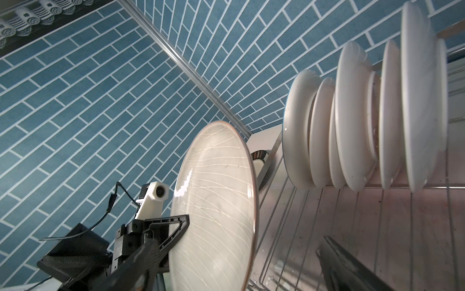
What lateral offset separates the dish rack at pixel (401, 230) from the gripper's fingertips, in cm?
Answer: 22 centimeters to the right
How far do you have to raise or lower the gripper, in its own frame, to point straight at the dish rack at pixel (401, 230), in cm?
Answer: 10 centimeters down
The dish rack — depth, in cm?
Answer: around 22 centimeters
